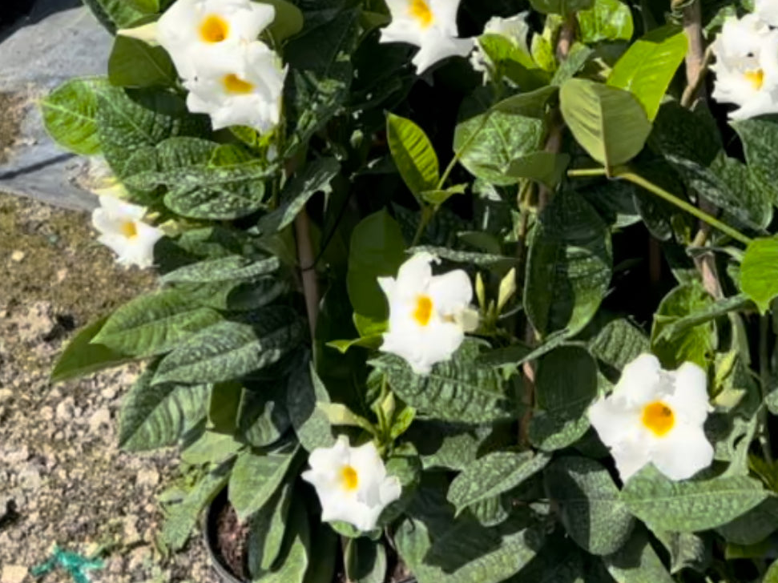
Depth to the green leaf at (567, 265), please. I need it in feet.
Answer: 6.4ft
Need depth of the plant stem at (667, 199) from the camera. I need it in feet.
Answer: 6.0ft
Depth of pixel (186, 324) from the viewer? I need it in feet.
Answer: 6.7ft
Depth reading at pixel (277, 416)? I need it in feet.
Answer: 6.9ft
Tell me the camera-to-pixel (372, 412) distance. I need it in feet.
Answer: 6.9ft
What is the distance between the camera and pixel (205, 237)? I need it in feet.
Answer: 6.6ft
